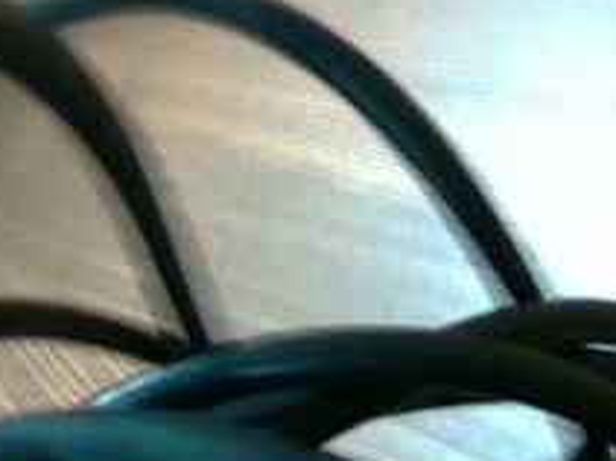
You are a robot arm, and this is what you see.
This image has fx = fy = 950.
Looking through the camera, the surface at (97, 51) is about 0.67 m away.
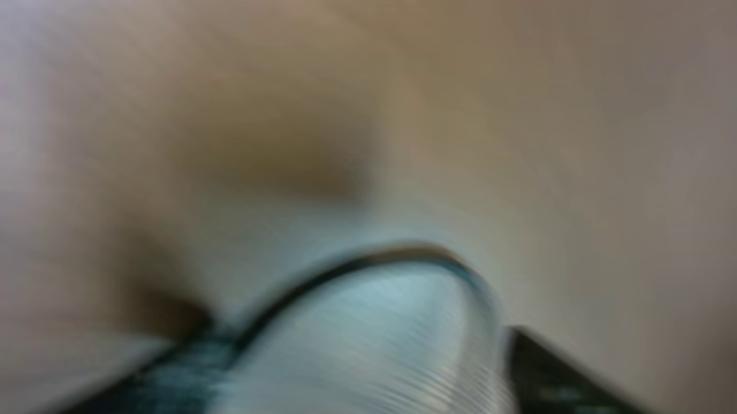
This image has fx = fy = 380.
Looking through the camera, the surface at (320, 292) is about 0.11 m away.
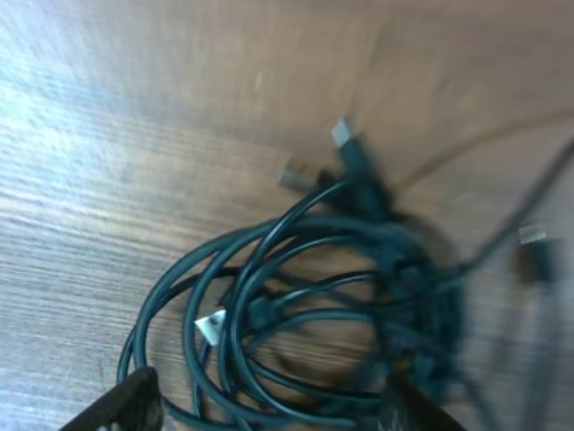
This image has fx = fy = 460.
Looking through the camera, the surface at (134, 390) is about 0.08 m away.
